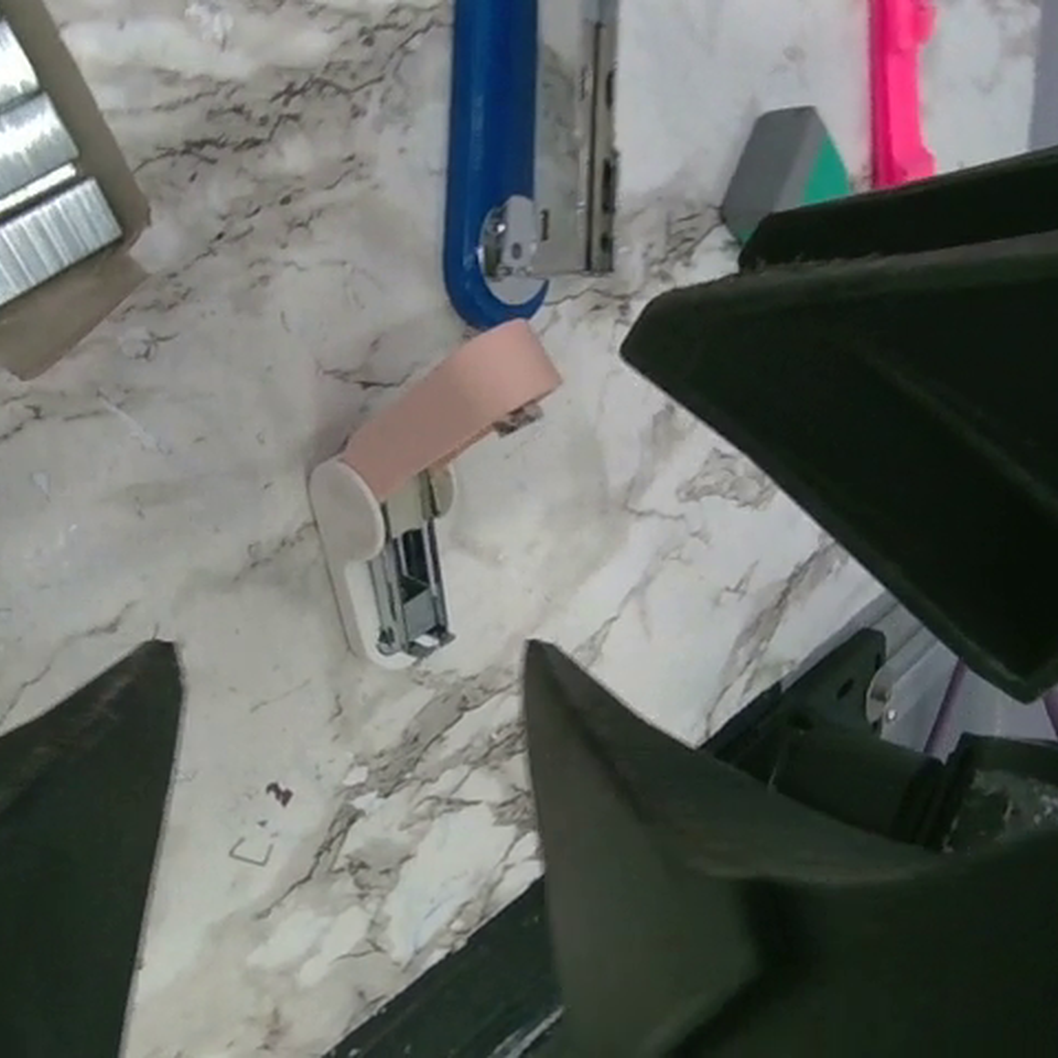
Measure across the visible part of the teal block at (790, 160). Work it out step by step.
Actual span ≈ 4.1 cm
Opposite edges: (726, 194), (834, 139)
Apparent span = sqrt((834 - 726)^2 + (194 - 139)^2) = 121 px
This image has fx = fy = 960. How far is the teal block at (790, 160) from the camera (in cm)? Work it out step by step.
Depth = focal length * actual span / apparent span = 960 * 4.1 / 121 = 32.5 cm
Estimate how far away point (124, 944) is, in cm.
11.5
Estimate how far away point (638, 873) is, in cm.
8.0
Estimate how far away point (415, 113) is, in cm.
23.8
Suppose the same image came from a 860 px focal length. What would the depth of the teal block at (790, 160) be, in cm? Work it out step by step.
Depth = focal length * actual span / apparent span = 860 * 4.1 / 121 = 29.1 cm
